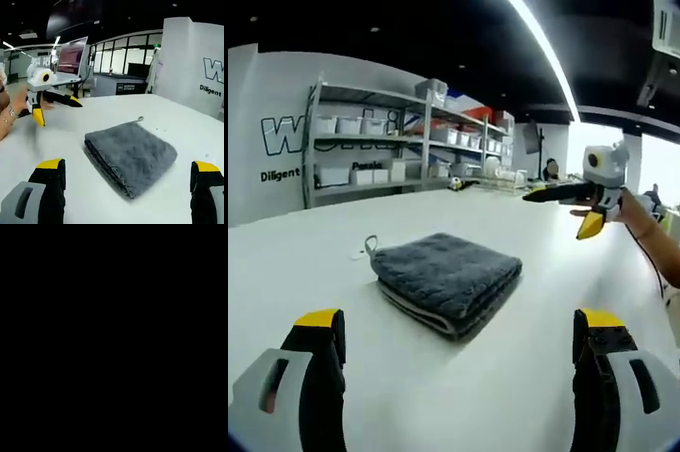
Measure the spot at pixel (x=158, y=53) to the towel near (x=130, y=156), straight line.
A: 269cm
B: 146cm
A
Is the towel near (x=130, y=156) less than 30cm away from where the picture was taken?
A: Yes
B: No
A
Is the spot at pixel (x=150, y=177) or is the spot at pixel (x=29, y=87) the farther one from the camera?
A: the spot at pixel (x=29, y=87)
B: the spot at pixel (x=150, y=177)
A
